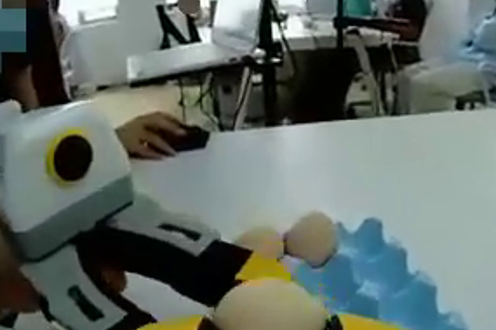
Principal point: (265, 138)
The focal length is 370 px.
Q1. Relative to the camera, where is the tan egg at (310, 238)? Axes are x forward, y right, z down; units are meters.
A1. (0.290, 0.033, 0.076)

